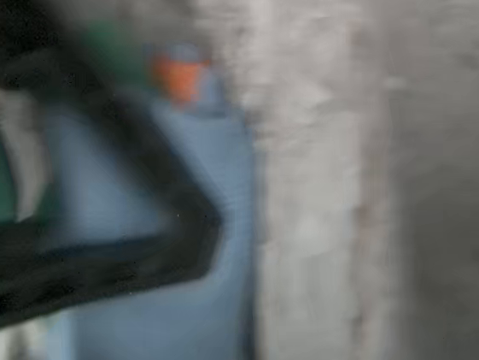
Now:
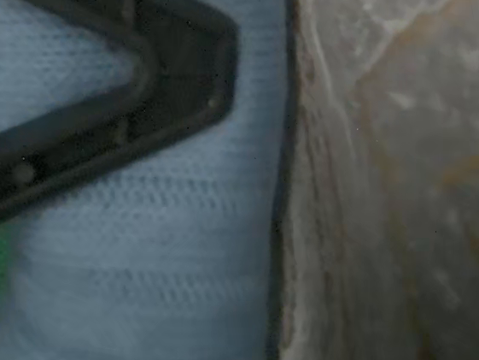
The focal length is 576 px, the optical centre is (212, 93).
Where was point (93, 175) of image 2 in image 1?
moved
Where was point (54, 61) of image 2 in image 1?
moved
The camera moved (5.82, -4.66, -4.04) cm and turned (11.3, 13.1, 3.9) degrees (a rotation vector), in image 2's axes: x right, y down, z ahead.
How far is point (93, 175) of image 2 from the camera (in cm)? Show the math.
Same point in image 1: it moved, so can't triangulate
Depth ≈ 7.9 cm
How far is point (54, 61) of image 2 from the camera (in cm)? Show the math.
Same point in image 1: it moved, so can't triangulate
Depth ≈ 7.8 cm
